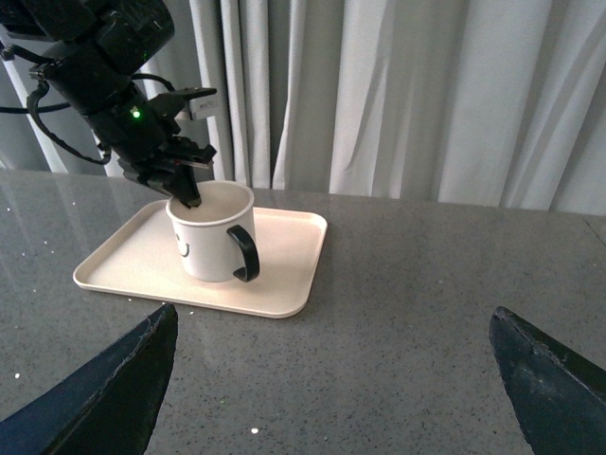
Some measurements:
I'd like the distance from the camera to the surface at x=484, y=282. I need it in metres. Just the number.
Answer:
0.473
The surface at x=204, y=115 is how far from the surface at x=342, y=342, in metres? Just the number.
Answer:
0.276
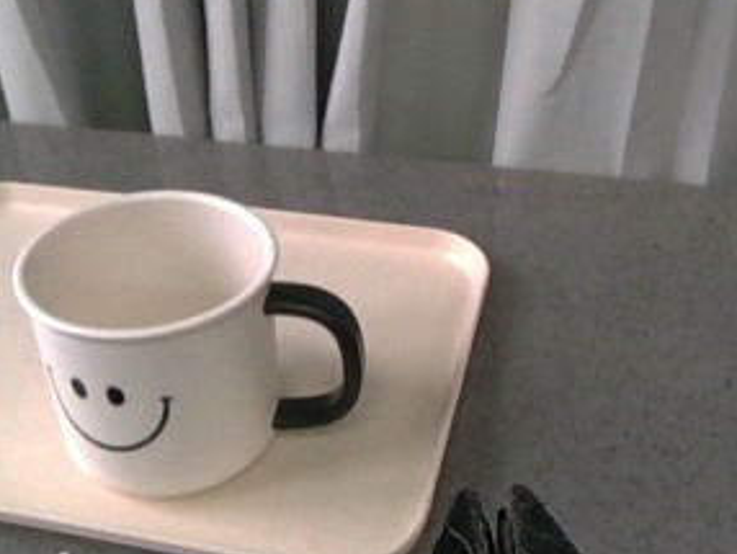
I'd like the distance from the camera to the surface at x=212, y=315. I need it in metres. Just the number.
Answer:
0.344
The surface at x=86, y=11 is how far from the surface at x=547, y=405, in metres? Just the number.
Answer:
0.396
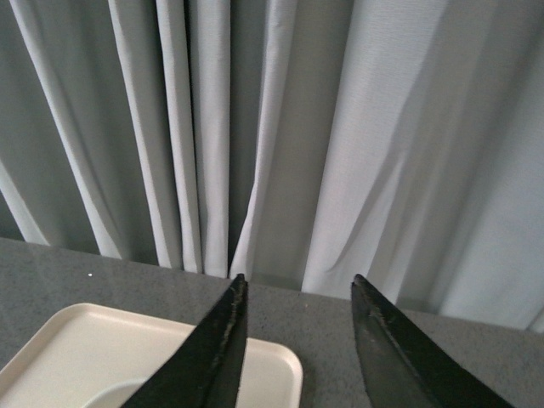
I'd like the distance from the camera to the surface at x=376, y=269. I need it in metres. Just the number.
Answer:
0.415
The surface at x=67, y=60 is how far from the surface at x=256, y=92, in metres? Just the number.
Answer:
0.211
